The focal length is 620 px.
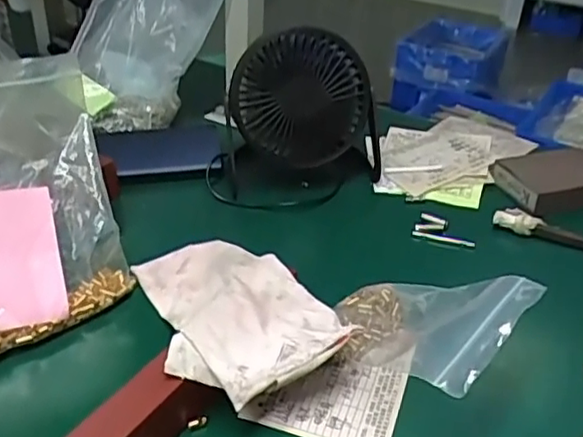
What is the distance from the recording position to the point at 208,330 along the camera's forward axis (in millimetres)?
372

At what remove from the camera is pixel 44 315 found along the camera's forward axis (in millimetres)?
419

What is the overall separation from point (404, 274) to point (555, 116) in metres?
0.950

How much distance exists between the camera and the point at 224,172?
0.614 metres

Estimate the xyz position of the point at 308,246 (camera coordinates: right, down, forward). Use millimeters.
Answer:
(16, 26, 568)

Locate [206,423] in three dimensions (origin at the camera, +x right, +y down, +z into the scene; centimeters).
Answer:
(-4.9, 11.9, 36.4)

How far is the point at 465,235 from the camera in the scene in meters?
0.518

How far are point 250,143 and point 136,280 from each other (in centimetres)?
17.1

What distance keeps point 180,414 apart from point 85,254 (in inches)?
5.40

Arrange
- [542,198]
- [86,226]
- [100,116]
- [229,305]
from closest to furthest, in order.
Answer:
1. [229,305]
2. [86,226]
3. [542,198]
4. [100,116]

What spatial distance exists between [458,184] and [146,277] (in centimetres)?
29.8

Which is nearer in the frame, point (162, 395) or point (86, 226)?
point (162, 395)

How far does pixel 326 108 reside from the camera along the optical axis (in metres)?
0.545

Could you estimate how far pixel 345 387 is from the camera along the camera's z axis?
0.388 meters

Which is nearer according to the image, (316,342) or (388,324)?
(316,342)

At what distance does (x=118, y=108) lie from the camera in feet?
2.109

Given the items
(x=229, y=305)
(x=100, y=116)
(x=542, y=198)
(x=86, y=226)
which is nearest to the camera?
(x=229, y=305)

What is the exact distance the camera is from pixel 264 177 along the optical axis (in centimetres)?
58.5

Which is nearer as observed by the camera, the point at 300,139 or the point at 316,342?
the point at 316,342

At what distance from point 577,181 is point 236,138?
0.309 meters

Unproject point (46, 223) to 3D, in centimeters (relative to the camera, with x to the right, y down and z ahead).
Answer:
(-16.9, 0.4, 43.5)

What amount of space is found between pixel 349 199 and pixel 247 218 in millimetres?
96

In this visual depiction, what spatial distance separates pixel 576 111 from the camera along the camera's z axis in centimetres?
134.7
